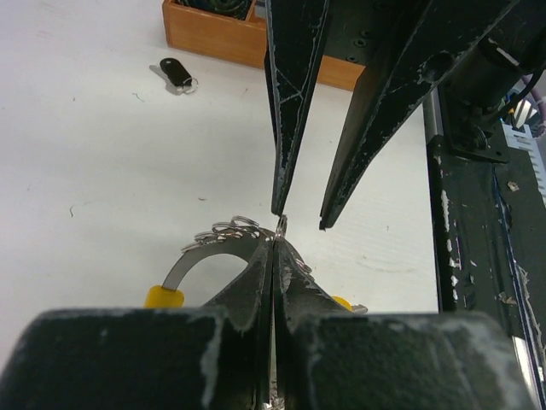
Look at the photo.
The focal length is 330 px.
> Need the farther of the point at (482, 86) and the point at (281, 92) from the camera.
The point at (482, 86).
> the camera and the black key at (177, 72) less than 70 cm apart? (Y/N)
Y.
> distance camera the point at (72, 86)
32.6 cm.
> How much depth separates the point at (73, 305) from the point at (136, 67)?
12.5 cm.
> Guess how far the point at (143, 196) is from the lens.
27.8 cm.
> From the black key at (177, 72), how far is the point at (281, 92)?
28.4 cm.
